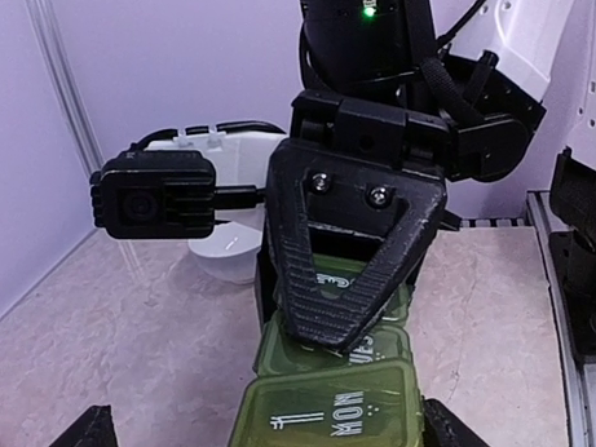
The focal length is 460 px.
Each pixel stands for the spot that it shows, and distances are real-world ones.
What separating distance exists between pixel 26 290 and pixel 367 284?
704 mm

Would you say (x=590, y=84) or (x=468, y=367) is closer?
(x=590, y=84)

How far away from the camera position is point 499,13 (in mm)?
235

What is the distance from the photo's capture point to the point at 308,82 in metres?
0.25

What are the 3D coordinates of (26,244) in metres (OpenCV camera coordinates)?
(-0.441, 0.039, 0.654)

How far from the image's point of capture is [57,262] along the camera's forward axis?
0.72 metres

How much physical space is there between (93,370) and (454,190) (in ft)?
1.74

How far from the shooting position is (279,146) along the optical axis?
0.553 feet

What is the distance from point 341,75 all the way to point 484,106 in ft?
0.29

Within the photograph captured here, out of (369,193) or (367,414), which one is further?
(369,193)

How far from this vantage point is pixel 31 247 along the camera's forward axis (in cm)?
66.3

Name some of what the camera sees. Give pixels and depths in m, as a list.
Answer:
- green containers (327,432): 0.091 m

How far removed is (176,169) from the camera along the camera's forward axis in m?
0.18

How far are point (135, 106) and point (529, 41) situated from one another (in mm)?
639

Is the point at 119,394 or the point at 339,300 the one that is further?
the point at 119,394

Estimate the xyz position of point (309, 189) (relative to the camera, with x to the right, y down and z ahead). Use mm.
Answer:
(4, -12, 159)

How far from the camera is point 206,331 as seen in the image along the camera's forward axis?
49.1 centimetres

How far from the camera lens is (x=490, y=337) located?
1.318 ft
